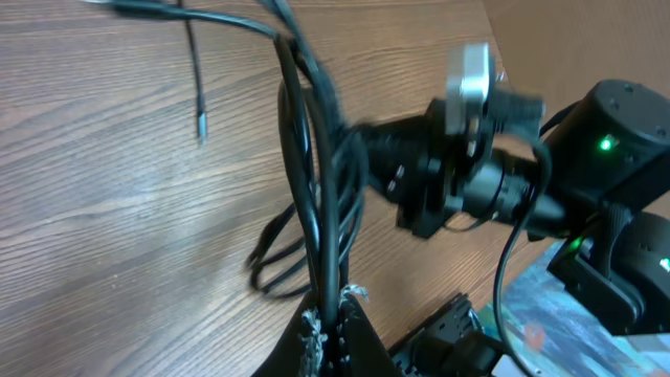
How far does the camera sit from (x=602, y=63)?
2.269ft

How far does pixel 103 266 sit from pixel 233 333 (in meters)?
0.175

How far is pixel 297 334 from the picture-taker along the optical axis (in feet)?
0.222

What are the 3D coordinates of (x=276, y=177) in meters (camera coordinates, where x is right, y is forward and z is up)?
(-0.087, 0.500, 0.017)

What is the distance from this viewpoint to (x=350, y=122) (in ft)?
1.899

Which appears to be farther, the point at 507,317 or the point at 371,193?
the point at 507,317

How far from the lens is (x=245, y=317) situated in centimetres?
45.2

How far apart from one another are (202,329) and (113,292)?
111 millimetres

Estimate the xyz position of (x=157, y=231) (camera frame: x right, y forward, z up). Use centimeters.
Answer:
(-21.7, 41.2, -5.2)

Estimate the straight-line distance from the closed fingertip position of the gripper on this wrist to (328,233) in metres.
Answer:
0.022

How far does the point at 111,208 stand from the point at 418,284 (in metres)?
0.486

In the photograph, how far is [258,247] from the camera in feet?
1.548

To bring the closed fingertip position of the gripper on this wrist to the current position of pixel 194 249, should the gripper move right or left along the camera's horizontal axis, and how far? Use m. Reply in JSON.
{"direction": "left", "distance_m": 0.179}

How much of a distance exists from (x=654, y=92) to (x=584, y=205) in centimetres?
8.2

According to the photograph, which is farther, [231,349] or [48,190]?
[231,349]

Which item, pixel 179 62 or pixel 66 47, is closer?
pixel 66 47

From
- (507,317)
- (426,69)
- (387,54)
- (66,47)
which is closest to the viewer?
(66,47)

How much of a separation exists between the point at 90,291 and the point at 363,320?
413mm

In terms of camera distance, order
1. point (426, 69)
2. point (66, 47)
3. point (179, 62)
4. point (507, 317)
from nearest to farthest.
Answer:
1. point (66, 47)
2. point (179, 62)
3. point (426, 69)
4. point (507, 317)

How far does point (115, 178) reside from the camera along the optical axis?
396mm

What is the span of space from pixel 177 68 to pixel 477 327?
673 millimetres

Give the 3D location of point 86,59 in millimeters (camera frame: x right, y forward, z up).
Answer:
(-294, 397, 153)

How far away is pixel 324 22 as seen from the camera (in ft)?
1.899

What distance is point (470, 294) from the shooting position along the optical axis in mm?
678

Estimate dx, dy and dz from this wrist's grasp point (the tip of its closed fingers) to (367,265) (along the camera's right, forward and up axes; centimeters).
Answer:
(5.3, 46.6, -9.2)

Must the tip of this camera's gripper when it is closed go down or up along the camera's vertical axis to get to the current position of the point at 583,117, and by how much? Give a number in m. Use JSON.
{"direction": "up", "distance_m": 0.078}

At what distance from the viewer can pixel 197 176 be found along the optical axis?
0.443m
